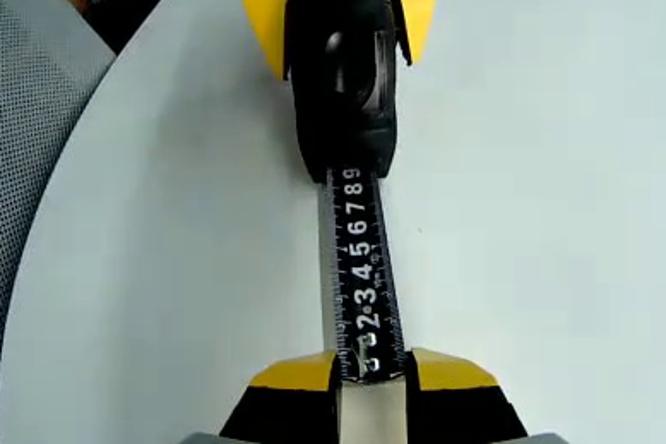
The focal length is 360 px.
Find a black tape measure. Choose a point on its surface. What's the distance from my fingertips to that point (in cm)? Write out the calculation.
Where the fingertips would meet: pixel (374, 349), depth ≈ 12.5 cm
Black tape measure: pixel (367, 306), depth ≈ 12.9 cm
Ahead = object depth - fingertip depth = 12.9 - 12.5 = 0.4 cm
Right of the fingertips ≈ -0.3 cm
Down from the fingertips ≈ -1.7 cm
Total distance = sqrt(ahead^2 + right^2 + down^2) = sqrt(0.4^2 + (-0.3)^2 + (-1.7)^2) = 1.8 cm
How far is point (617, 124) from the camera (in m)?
0.209
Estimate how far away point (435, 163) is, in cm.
18.6
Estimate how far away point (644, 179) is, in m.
0.181
